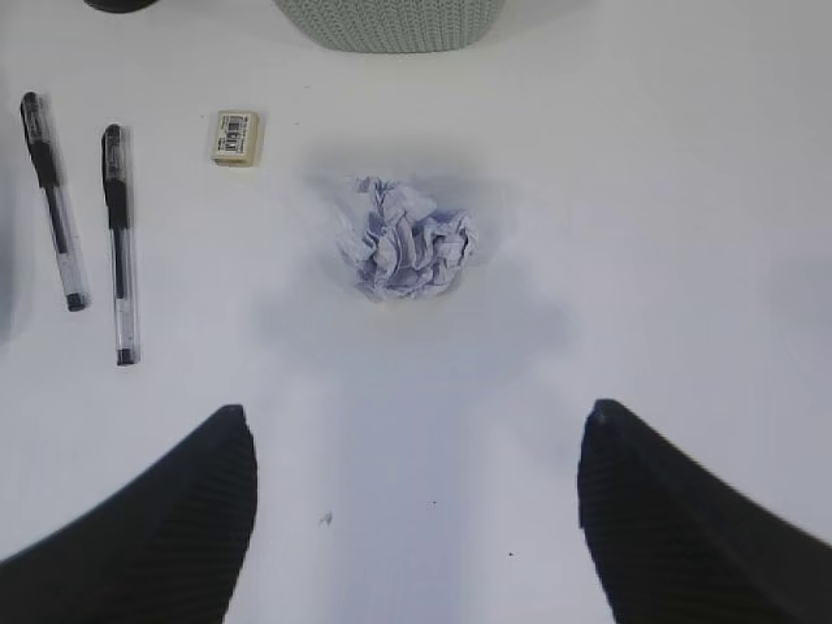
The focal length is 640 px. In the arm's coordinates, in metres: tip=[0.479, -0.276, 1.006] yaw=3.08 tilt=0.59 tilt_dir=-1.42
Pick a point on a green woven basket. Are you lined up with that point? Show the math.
Green woven basket: pixel (391, 26)
Going straight down, the gripper lands at: (461, 396)
Error right in the picture ≈ -0.034 m
Error up in the picture ≈ 0.201 m
Picture right, in the arm's axes = (cos(yaw), sin(yaw)) = (cos(3.08), sin(3.08)) = (-0.998, 0.062)
Picture up, in the arm's axes = (-sin(yaw), cos(yaw)) = (-0.062, -0.998)
Move = error right × picture right + error up × picture up = -0.034 × (-0.998, 0.062) + 0.201 × (-0.062, -0.998) = (0.021, -0.203) m
Target = tip + move = (0.479, -0.276) + (0.021, -0.203) = (0.500, -0.479) m
Length of the move = √(0.021² + (-0.203)²) = 0.204 m
Lined up (within 0.02 m)? 0.204 ≥ 0.02, so no
